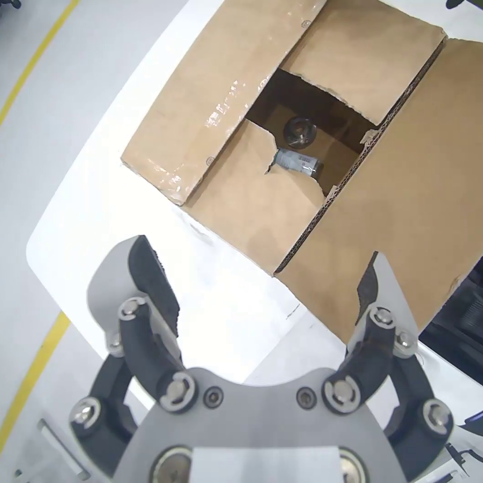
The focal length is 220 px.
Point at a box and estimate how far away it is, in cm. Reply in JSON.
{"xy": [435, 131], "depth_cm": 17.5}
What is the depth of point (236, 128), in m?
0.223
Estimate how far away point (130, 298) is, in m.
0.077
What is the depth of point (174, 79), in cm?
24.5
